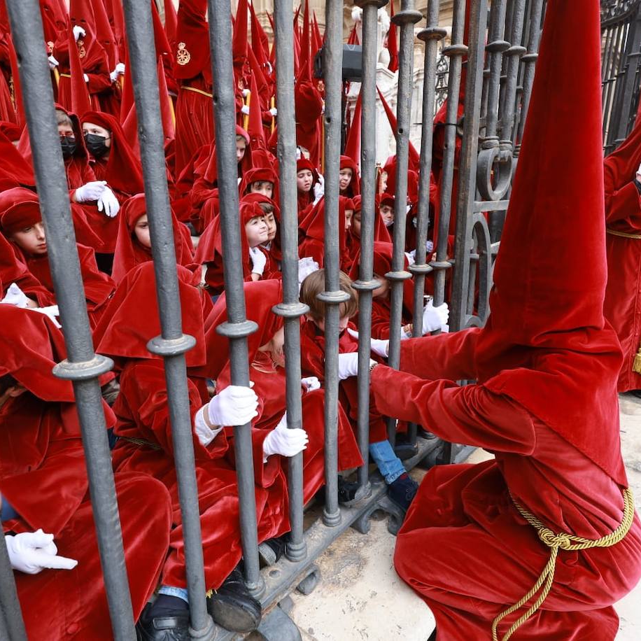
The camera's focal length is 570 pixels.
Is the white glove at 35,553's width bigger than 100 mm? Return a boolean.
False
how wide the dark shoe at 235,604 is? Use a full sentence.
In reality, the dark shoe at 235,604 is 96 mm wide.
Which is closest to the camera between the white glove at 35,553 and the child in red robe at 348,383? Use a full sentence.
Looking at the white glove at 35,553 and the child in red robe at 348,383, what sits nearer the lens is the white glove.
